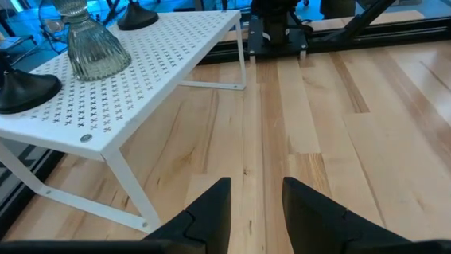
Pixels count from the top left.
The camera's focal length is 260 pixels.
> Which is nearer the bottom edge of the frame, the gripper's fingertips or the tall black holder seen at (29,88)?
the gripper's fingertips
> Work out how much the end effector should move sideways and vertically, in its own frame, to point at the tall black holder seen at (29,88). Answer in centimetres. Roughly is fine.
23 centimetres left, 2 centimetres up
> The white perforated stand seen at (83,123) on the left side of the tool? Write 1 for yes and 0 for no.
1
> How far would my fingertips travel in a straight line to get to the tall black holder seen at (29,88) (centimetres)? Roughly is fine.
about 28 centimetres
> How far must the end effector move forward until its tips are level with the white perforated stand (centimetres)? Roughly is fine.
about 13 centimetres
